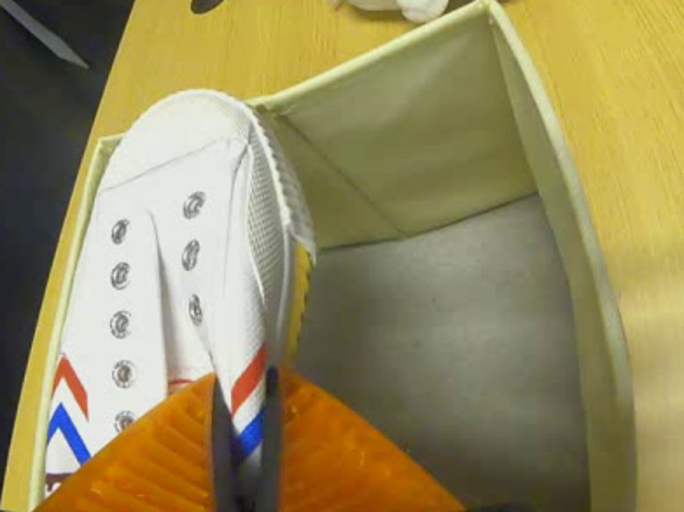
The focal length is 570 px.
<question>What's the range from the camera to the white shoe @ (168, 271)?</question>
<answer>Approximately 16.2 cm.</answer>
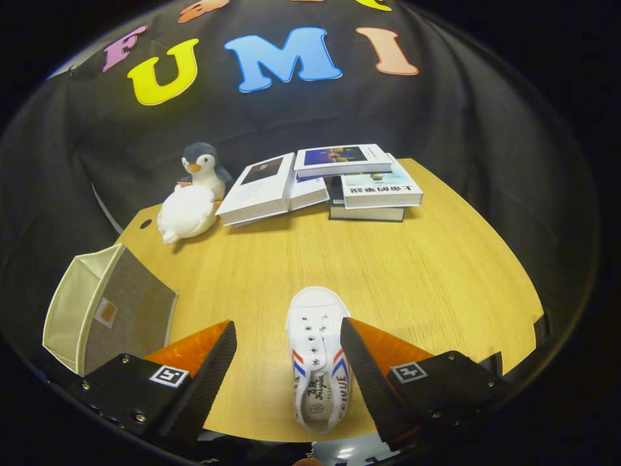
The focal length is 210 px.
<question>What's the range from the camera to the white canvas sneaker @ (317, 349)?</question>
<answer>Approximately 20.6 cm.</answer>
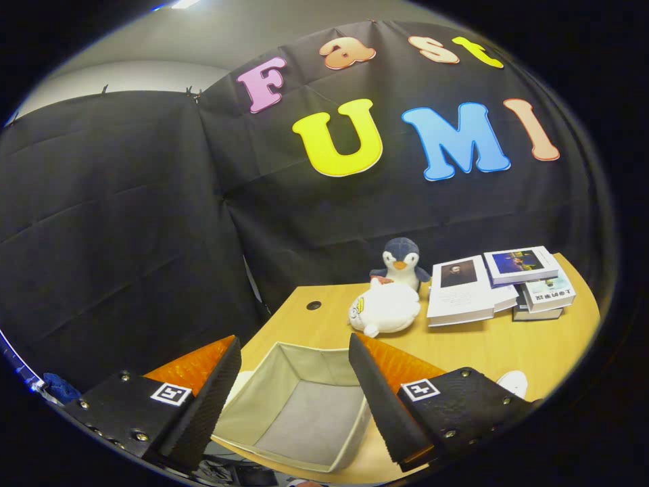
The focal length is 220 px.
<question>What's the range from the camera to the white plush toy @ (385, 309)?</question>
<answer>Approximately 50.8 cm.</answer>
